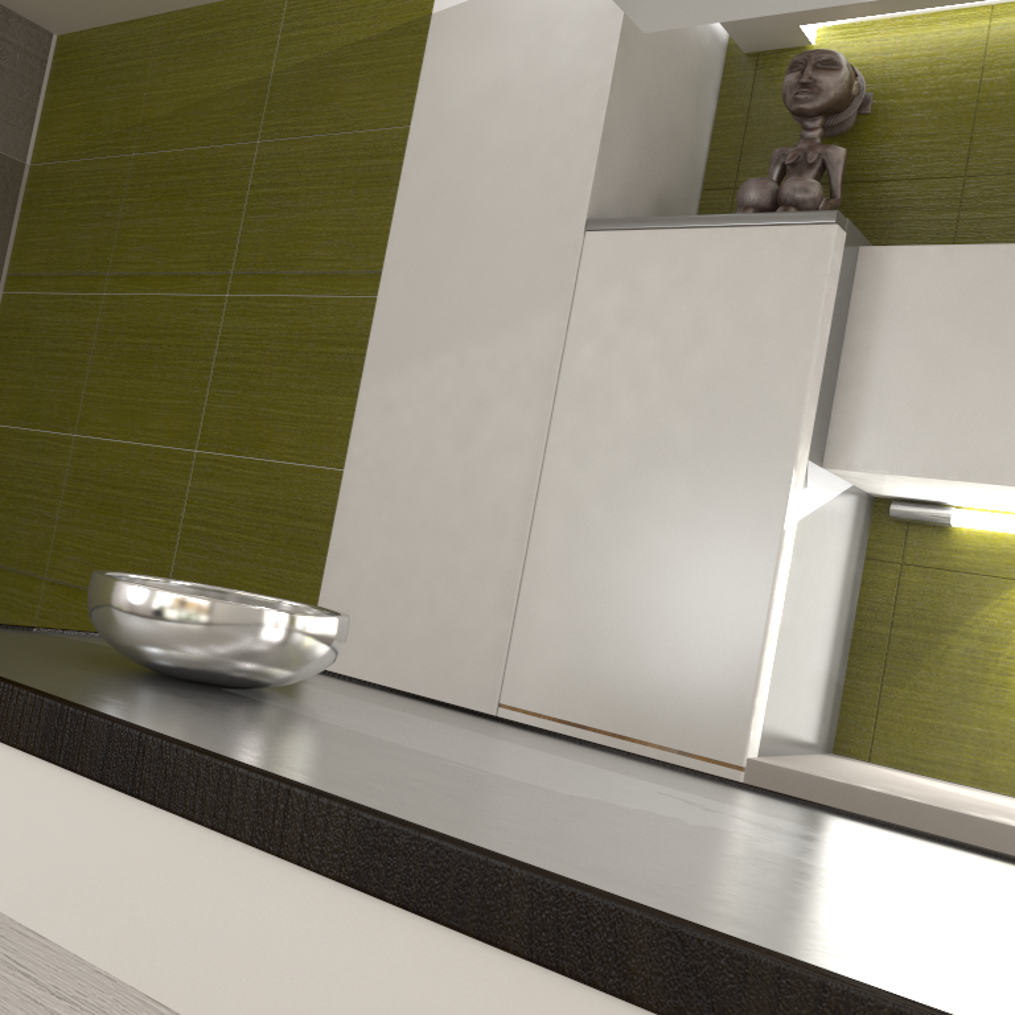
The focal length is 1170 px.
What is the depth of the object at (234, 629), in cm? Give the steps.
Opposite edges: (86, 606), (340, 647)
Physical size ≈ 31.1 cm
Apparent size = √((340 − 86)² + (647 − 606)²) = 257 px
Distance = focal length × physical size ÷ apparent size = 1170 × 31.1 ÷ 257 = 141.6 cm
